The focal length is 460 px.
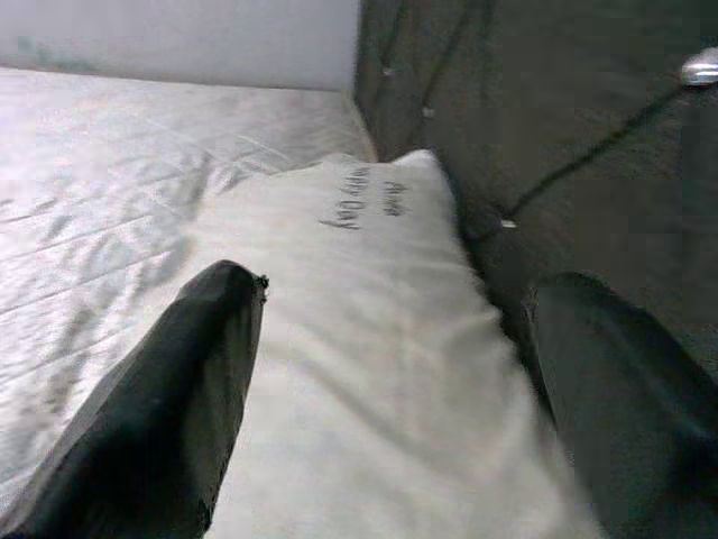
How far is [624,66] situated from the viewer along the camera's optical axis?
0.869ft

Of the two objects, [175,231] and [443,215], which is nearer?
[443,215]

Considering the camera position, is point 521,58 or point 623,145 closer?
point 623,145

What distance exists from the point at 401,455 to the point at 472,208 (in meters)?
0.294

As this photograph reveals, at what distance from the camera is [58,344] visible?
1.512 feet

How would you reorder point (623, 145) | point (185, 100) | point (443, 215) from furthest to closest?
point (185, 100), point (443, 215), point (623, 145)

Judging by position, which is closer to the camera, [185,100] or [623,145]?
[623,145]

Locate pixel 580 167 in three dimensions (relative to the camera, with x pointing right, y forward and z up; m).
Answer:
(0.142, 0.298, 0.063)

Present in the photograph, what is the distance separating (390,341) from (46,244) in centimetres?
52.7

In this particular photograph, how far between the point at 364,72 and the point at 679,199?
0.908 meters

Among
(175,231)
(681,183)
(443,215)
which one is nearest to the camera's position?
(681,183)

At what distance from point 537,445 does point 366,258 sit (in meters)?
0.167

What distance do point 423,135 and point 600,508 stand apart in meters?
0.579

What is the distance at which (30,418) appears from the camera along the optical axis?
39.4 cm

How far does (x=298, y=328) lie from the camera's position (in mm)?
282

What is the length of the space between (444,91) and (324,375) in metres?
0.405

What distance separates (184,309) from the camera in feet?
0.247

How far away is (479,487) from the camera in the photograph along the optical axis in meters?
0.214

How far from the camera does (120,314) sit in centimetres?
50.3

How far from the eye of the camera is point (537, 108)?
34.9cm

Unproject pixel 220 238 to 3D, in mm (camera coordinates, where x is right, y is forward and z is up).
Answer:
(-120, 387, 22)

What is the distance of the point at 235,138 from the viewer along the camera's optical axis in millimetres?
912

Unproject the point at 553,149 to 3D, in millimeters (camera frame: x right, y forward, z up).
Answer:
(137, 328, 82)
